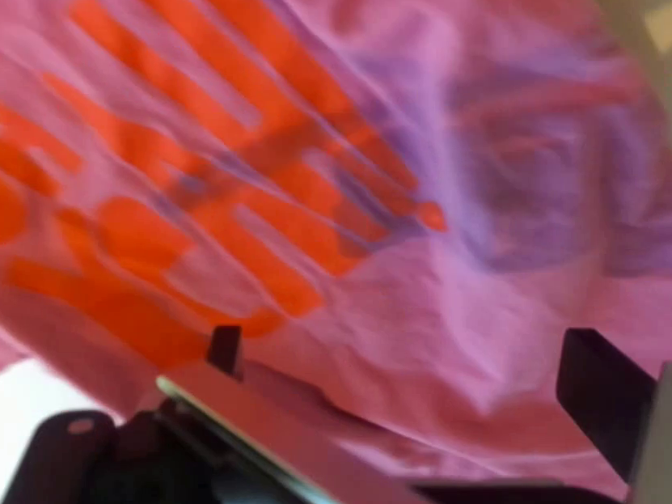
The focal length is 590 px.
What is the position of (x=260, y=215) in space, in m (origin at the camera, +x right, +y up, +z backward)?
(-0.024, 0.012, -0.190)

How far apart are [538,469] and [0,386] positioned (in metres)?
0.260

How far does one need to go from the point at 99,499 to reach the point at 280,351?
0.127 m

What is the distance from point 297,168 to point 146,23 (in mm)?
59

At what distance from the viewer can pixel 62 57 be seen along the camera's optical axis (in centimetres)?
17.0

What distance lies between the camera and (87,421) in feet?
0.324

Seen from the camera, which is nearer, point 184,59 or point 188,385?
point 188,385

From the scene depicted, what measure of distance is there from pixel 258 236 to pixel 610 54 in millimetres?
111

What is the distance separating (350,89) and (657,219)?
101mm

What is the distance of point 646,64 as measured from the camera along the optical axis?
172 millimetres

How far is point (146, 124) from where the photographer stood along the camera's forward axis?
178 mm

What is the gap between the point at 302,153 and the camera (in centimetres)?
18.0

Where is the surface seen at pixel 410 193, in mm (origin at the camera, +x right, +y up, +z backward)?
(22, 18, -184)

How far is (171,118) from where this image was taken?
0.580ft

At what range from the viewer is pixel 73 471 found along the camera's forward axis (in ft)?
0.283

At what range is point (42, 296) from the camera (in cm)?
20.5

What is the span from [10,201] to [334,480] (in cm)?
16.4

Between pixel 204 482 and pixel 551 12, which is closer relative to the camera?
pixel 204 482

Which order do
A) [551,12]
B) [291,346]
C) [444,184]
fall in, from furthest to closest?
[291,346], [444,184], [551,12]

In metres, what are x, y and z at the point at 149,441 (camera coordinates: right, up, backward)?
(-0.034, -0.034, -0.105)

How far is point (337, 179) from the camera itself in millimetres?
183

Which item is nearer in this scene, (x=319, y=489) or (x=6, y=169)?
(x=319, y=489)

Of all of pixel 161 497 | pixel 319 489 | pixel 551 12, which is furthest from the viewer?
pixel 551 12
